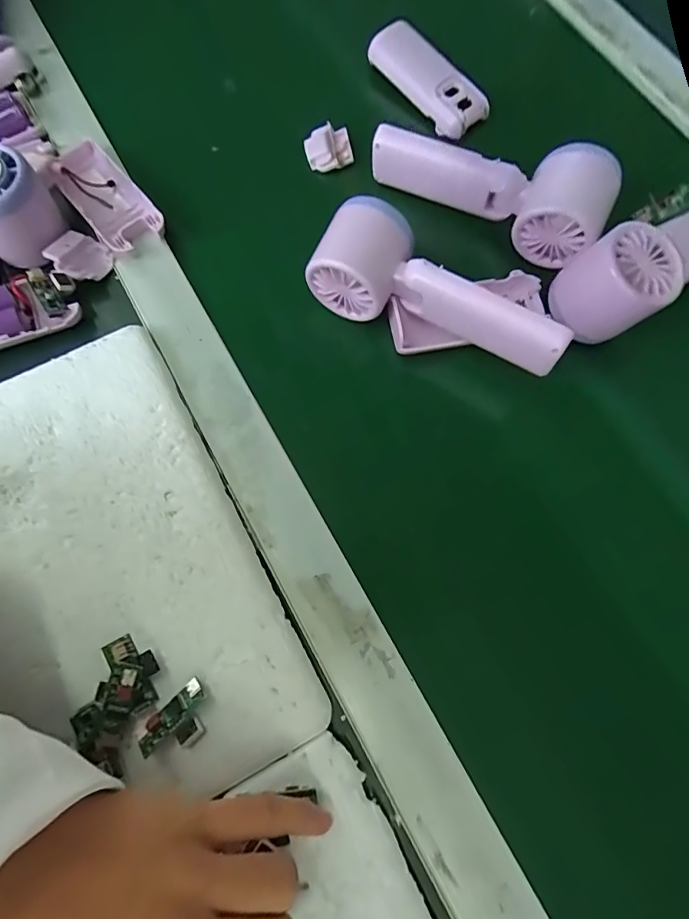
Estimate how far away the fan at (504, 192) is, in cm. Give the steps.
Endpoints: (372, 175), (618, 198)
Physical size: about 16.9 cm
Size in pixels = sqrt((618 - 372)^2 + (198 - 175)^2) = 247 px
Focal length: about 470 px
Depth = focal length * physical size / size in pixels = 470 * 16.9 / 247 = 32.2 cm
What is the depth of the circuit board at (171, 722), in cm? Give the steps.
Endpoints: (141, 751), (205, 694)
Physical size: about 4.4 cm
Size in pixels = sqrt((205 - 141)^2 + (751 - 694)^2) = 86 px
Depth = focal length * physical size / size in pixels = 470 * 4.4 / 86 = 24.0 cm
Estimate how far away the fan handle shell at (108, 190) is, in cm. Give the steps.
Endpoints: (65, 151), (138, 239)
Physical size: about 8.2 cm
Size in pixels = sqrt((138 - 65)^2 + (239 - 151)^2) = 114 px
Depth = focal length * physical size / size in pixels = 470 * 8.2 / 114 = 33.8 cm
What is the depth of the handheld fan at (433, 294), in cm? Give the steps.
Endpoints: (329, 223), (547, 374)
Physical size: about 16.6 cm
Size in pixels = sqrt((547 - 329)^2 + (374 - 223)^2) = 265 px
Depth = focal length * physical size / size in pixels = 470 * 16.6 / 265 = 29.4 cm
